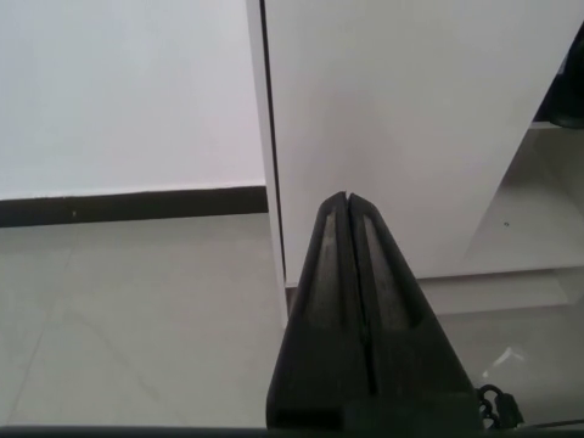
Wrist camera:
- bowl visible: no
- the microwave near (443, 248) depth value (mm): not visible
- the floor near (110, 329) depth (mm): 641
